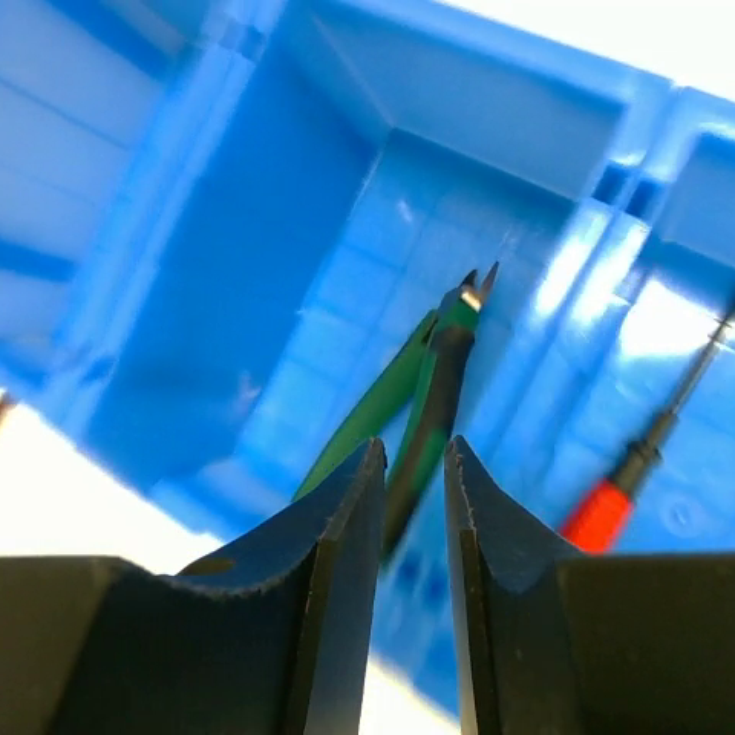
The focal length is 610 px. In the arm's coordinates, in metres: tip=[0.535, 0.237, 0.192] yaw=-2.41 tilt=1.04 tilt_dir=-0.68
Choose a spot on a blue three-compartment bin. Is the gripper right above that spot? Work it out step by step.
Blue three-compartment bin: at (212, 202)
Going straight down, the gripper lands at: (512, 454)
Error right in the image ≈ -0.097 m
Error up in the image ≈ 0.097 m
Image right, in the arm's axes = (cos(yaw), sin(yaw)) = (cos(-2.41), sin(-2.41)) = (-0.744, -0.668)
Image up, in the arm's axes = (-sin(yaw), cos(yaw)) = (0.668, -0.744)
Move = error right × image right + error up × image up = -0.097 × (-0.744, -0.668) + 0.097 × (0.668, -0.744) = (0.137, -0.007) m
Target = tip + move = (0.535, 0.237) + (0.137, -0.007) = (0.672, 0.230) m
Distance to move = √(0.137² + (-0.007)²) = 0.137 m
Lined up (within 0.02 m)? 0.137 ≥ 0.02, so no
